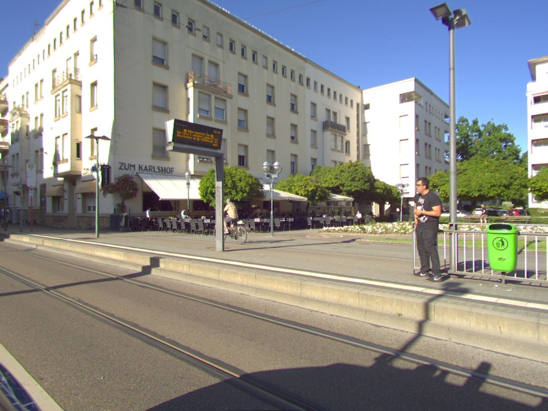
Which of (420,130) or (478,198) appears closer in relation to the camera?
(478,198)

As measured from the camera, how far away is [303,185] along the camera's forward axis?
1092 inches

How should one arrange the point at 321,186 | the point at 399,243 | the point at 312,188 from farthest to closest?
the point at 321,186 → the point at 312,188 → the point at 399,243

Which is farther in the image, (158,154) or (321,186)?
(321,186)

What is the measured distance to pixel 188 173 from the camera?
75.0 ft

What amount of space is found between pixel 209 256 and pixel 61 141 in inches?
963

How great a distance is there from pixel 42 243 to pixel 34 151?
86.3ft

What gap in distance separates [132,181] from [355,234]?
15.5 metres

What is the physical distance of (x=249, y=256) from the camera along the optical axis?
29.8 feet

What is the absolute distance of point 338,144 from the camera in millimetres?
43933

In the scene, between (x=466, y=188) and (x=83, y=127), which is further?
(x=466, y=188)

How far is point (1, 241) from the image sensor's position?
1755 cm

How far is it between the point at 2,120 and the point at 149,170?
3852 centimetres

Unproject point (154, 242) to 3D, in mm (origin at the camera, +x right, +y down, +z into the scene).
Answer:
(-4758, 1440, 13577)

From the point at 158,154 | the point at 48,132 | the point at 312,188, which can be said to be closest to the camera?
the point at 158,154

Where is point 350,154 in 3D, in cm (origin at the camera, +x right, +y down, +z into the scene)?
(1066, -689, 4763)

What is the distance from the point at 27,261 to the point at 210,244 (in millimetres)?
5811

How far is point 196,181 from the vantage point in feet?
88.8

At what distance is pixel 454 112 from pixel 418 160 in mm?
43858

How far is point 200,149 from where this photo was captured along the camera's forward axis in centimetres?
942

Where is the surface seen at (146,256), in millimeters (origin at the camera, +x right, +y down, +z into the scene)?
(-3230, 1248, 8628)

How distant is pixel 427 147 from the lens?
49.8 meters

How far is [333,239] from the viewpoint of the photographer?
16.4 meters
